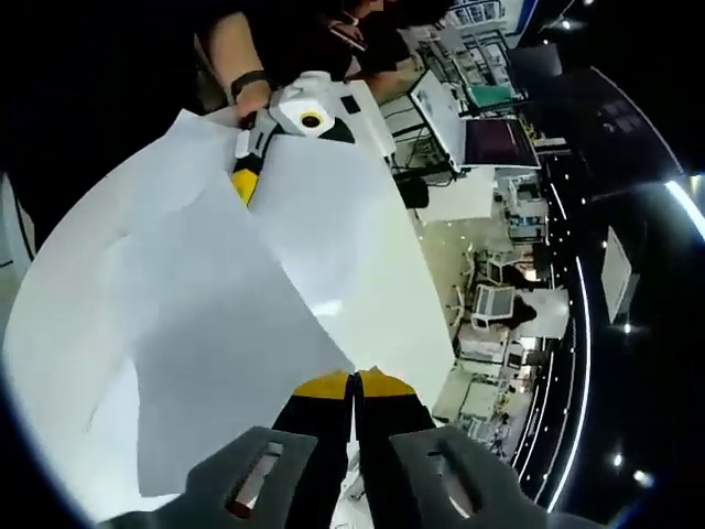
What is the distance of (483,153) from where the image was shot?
0.537 metres

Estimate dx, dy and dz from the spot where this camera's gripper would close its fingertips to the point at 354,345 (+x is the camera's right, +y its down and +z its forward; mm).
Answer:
(-10, 109, 342)

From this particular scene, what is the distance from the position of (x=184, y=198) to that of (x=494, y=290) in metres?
3.255

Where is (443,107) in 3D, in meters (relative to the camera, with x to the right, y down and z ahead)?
(0.280, -0.498, 0.557)

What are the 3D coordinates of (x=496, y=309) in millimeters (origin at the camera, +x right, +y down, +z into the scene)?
(1826, 533, 2533)

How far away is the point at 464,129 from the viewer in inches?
25.34

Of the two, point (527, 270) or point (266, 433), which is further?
point (527, 270)

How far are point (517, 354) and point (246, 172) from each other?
3.706m

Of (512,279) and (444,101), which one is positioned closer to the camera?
(444,101)

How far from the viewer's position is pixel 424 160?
212.0 centimetres

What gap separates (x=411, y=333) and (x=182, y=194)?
64.5cm

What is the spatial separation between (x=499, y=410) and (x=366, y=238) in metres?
5.996

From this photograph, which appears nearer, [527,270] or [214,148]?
[214,148]

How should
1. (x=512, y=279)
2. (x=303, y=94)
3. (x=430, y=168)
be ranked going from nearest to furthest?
(x=303, y=94)
(x=430, y=168)
(x=512, y=279)

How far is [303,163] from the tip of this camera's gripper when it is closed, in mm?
228

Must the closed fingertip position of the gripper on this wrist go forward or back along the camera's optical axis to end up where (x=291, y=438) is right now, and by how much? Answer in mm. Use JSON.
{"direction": "back", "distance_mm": 71}

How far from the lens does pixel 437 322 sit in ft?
2.642

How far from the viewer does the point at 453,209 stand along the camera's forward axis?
77.60 inches

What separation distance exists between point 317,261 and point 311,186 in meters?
0.086

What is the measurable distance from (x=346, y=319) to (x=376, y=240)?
0.620 feet

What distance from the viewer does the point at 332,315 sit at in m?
0.427

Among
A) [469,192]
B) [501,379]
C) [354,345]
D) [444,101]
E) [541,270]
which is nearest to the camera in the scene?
[354,345]

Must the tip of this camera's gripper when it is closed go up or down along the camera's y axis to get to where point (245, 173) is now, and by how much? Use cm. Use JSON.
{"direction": "up", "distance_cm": 15.8}

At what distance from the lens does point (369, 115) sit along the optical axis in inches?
19.69

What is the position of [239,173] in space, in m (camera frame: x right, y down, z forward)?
(-0.126, -0.104, 0.220)

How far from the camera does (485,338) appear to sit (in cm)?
286.8

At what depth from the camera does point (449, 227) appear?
10.336ft
